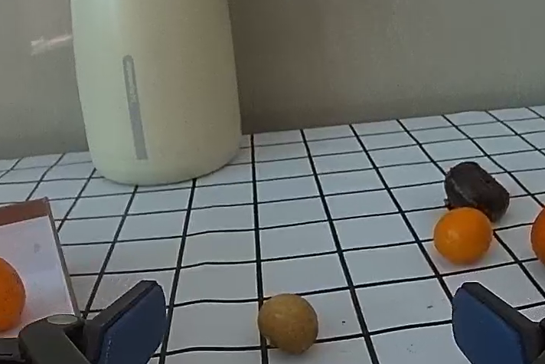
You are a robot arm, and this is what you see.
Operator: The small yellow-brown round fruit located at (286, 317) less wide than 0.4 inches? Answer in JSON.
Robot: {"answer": false}
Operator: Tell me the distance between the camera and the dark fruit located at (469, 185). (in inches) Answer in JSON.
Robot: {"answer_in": 13.3}
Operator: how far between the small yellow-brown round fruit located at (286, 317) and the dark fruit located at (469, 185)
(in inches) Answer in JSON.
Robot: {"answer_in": 6.1}
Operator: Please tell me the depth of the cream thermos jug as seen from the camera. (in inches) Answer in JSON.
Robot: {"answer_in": 15.7}
